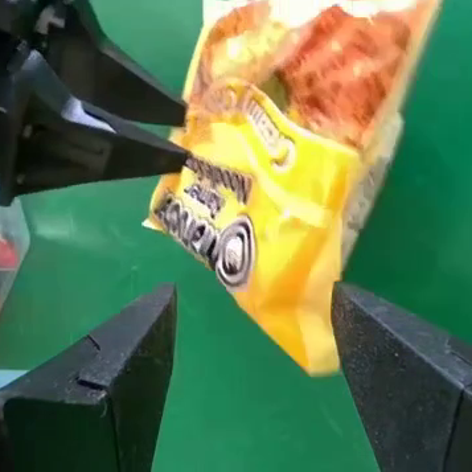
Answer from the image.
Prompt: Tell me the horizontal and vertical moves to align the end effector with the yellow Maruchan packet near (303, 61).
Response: Getting the TCP in line with the yellow Maruchan packet near (303, 61) takes 1.4 centimeters right and 5.9 centimeters up.

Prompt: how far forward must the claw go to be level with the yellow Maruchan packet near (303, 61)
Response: Ignoring sideways offset, the yellow Maruchan packet near (303, 61) is ahead of the fingertips along the gripper's pointing direction by 4.6 centimeters.

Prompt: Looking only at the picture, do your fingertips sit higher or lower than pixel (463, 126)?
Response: In the picture, the fingertips appear lower than pixel (463, 126).

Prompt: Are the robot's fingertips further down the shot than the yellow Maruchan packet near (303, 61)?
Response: Yes.

